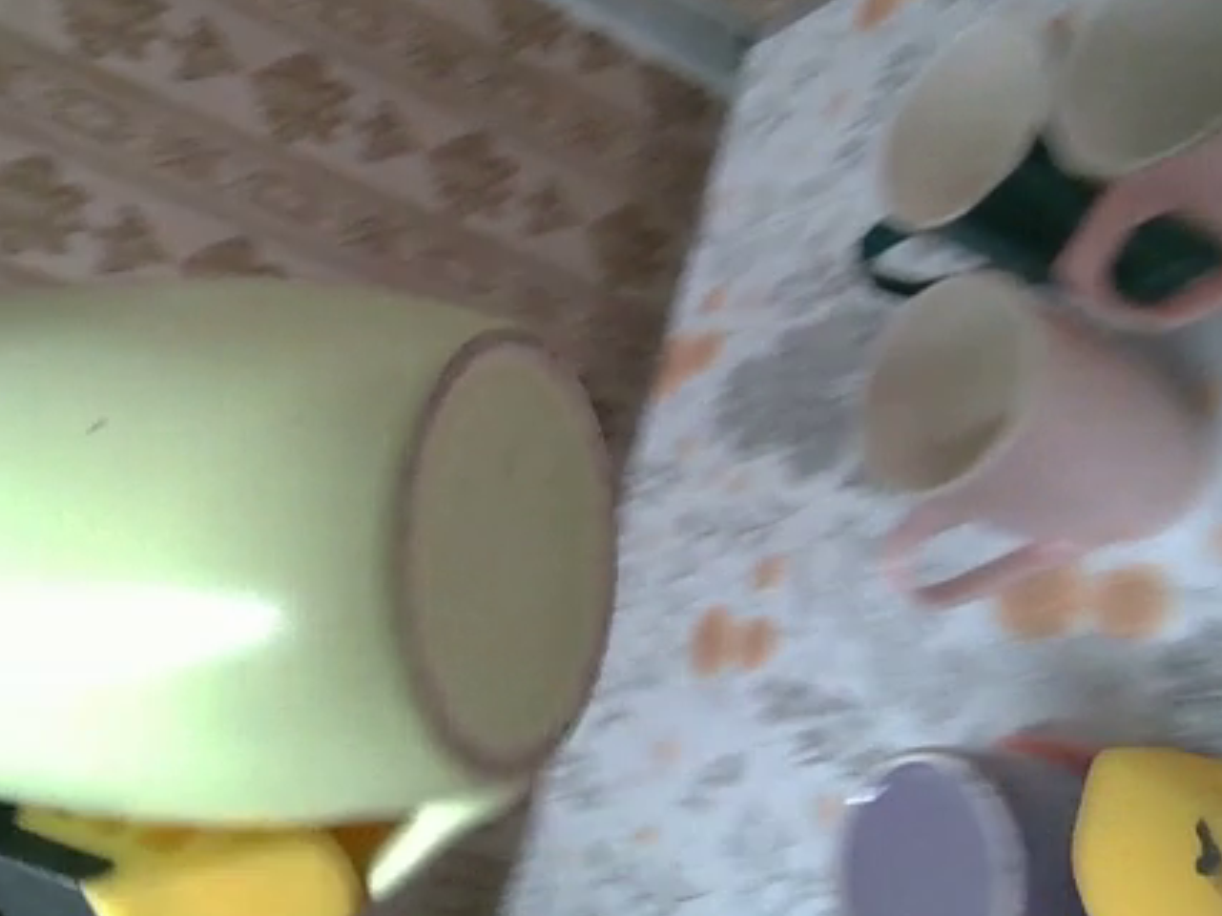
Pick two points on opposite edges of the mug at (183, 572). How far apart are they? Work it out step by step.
Physical size ≈ 7.1 cm
Opposite edges: (183, 284), (183, 822)
Apparent size = 822 - 284 = 538 px
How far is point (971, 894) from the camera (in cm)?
31.5
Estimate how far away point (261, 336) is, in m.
0.137
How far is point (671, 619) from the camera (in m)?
0.666
